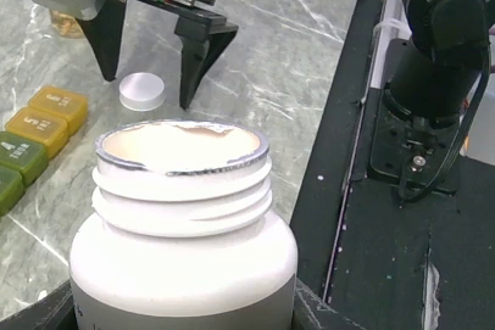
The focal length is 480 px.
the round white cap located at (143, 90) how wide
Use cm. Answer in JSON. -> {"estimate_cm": 3.7}
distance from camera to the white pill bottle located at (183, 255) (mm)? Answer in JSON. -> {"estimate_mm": 86}
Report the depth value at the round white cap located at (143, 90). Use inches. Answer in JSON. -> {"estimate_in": 16.0}
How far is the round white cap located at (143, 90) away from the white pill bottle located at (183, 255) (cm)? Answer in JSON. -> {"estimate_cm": 34.7}
